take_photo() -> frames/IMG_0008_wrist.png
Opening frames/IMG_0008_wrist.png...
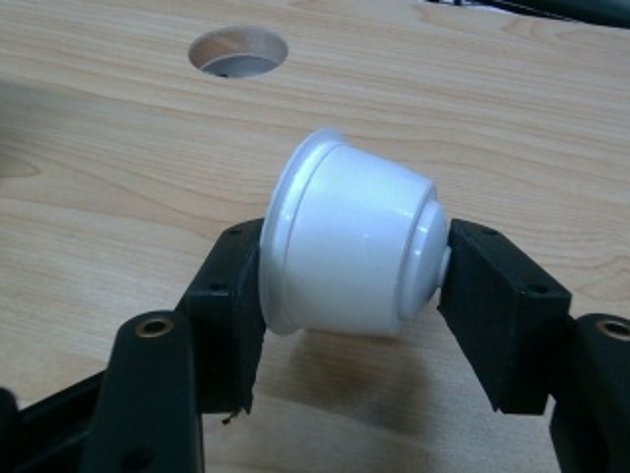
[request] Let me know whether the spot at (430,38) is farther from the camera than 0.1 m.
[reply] Yep
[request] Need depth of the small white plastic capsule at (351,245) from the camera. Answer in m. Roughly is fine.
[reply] Roughly 0.08 m
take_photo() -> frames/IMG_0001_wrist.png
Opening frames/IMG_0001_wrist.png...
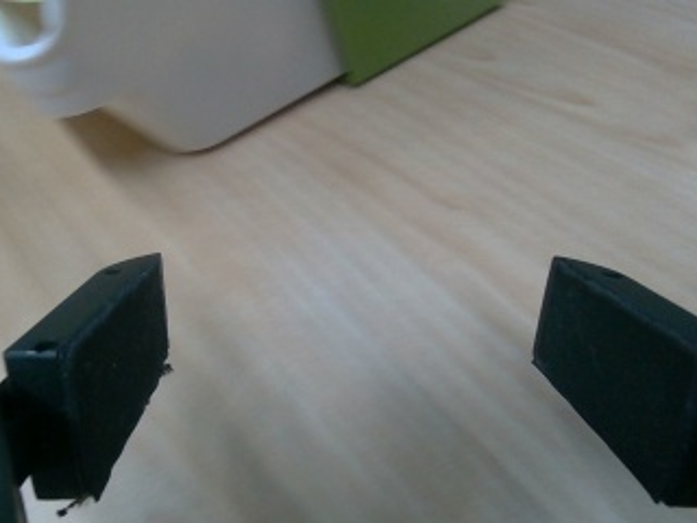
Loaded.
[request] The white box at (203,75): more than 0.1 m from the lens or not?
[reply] Yep
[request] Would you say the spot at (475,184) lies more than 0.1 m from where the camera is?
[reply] Yep
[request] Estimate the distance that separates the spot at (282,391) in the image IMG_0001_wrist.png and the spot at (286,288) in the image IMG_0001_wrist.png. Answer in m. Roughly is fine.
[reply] Roughly 0.03 m
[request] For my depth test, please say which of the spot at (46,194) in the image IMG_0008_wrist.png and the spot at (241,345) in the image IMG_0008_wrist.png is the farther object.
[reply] The spot at (46,194) in the image IMG_0008_wrist.png
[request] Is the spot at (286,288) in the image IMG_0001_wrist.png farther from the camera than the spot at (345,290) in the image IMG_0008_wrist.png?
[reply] Yep
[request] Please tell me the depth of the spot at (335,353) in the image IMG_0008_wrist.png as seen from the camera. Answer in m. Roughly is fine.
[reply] Roughly 0.12 m
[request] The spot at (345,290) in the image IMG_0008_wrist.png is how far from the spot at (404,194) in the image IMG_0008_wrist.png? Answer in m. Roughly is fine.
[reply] Roughly 0.02 m
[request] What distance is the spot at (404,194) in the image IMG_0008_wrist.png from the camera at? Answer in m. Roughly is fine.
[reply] Roughly 0.08 m
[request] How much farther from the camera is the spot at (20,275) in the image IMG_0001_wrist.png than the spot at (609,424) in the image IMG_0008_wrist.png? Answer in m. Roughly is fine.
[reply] 0.09 m
